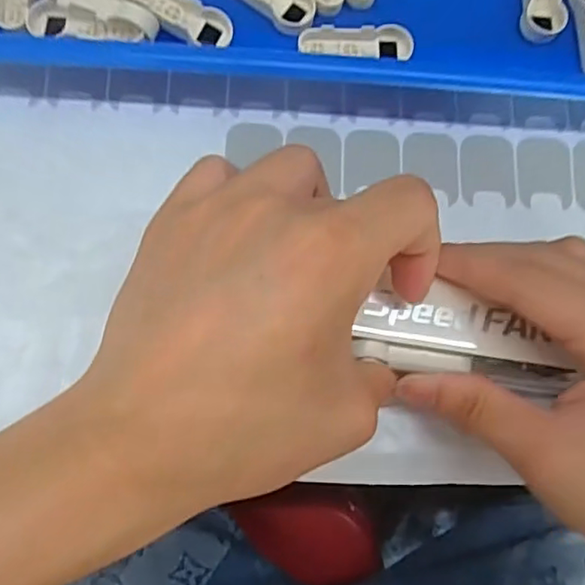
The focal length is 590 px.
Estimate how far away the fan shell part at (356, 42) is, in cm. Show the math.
Edge pixels: (298, 36), (413, 43)
Real size ≈ 5.2 cm
Apparent size = √((413 − 298)² + (43 − 36)²) = 115 px
Depth = focal length × real size / apparent size = 590 × 5.2 / 115 = 26.7 cm
